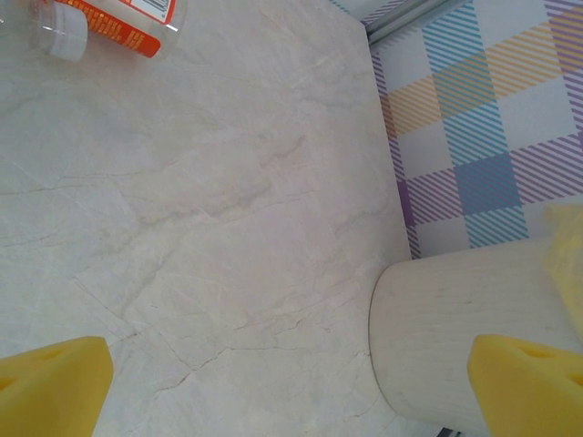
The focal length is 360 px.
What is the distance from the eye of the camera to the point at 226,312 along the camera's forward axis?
0.31 m

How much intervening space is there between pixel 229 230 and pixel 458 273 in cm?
27.9

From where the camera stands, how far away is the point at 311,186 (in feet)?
1.44

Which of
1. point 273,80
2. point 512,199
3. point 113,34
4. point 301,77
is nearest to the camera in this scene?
point 113,34

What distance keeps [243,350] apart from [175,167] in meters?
0.17

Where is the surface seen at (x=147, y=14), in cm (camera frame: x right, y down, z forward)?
(-9.6, -14.2, 24.5)

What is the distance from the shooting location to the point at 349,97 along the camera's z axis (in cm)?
55.1

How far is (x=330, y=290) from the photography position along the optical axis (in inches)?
16.69

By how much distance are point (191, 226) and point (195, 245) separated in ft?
0.05

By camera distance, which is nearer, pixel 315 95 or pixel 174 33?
pixel 174 33

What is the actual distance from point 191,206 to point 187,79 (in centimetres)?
12.1

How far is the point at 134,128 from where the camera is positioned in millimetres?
284

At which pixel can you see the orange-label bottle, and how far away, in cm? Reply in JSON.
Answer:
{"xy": [119, 22], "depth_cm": 24.3}

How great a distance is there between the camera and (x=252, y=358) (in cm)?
32.4

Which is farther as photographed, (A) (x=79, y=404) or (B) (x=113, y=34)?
(B) (x=113, y=34)

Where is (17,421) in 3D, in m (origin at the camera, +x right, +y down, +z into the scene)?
(-0.047, 0.035, 0.062)

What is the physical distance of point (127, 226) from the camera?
26.4 centimetres

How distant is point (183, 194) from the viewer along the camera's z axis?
0.999 ft
